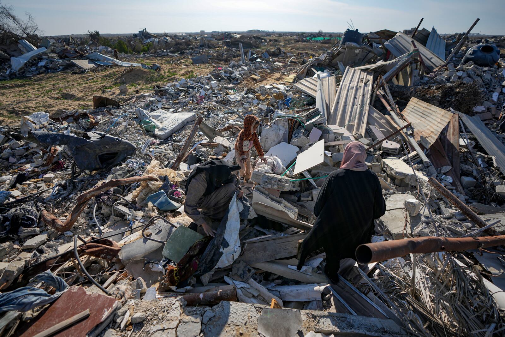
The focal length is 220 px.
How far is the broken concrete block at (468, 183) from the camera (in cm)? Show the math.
Edge pixels: (460, 182), (476, 182)
Actual size ≈ 31.8 cm
Size in the image = 476 − 460 = 16 px
Distance from the camera = focal length × actual size ÷ size in the image = 220 × 31.8 ÷ 16 = 437.2 cm
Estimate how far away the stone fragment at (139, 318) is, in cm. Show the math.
Edge pixels: (130, 321), (146, 314)
Actual size ≈ 14.8 cm
Size in the image = √((146 − 130)² + (321 − 314)²) = 17 px
Distance from the camera = focal length × actual size ÷ size in the image = 220 × 14.8 ÷ 17 = 191.5 cm
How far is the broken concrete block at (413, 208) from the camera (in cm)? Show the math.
Edge pixels: (413, 198), (413, 216)
Actual size ≈ 26.9 cm
Size in the image = 216 − 198 = 18 px
Distance from the camera = focal length × actual size ÷ size in the image = 220 × 26.9 ÷ 18 = 328.8 cm
